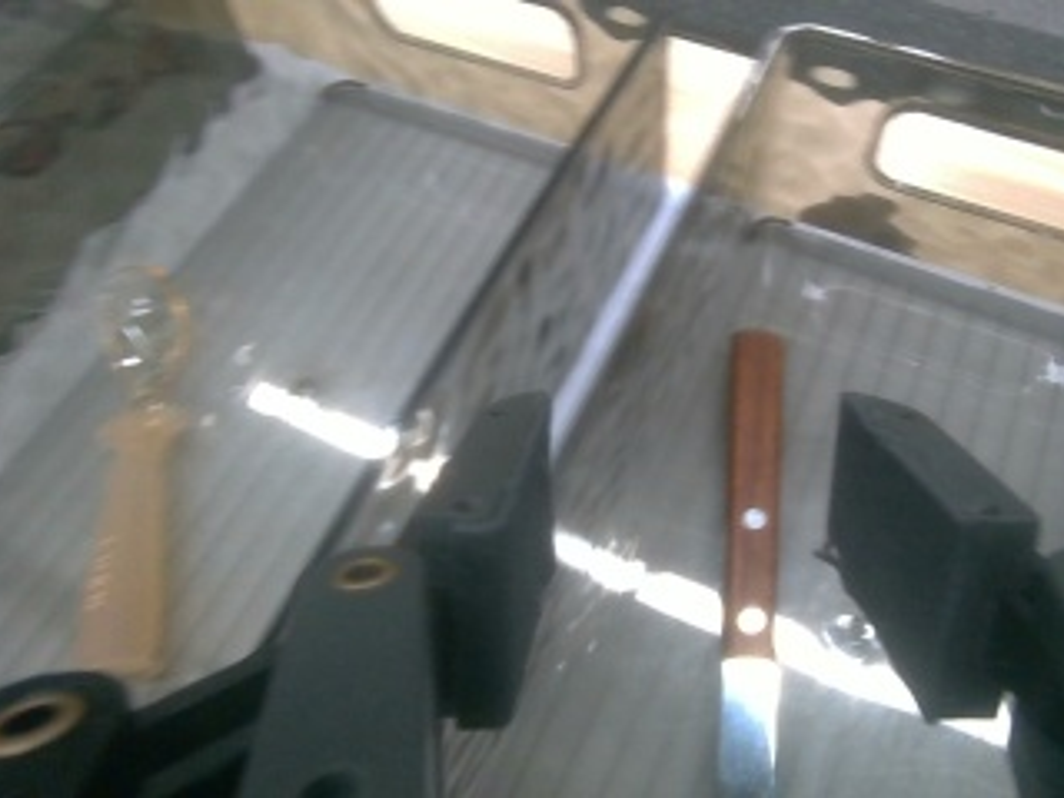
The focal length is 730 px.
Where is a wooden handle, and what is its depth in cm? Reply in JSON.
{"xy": [759, 347], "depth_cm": 21.9}
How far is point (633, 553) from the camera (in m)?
0.207
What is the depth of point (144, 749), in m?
0.060
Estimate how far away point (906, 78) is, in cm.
19.6
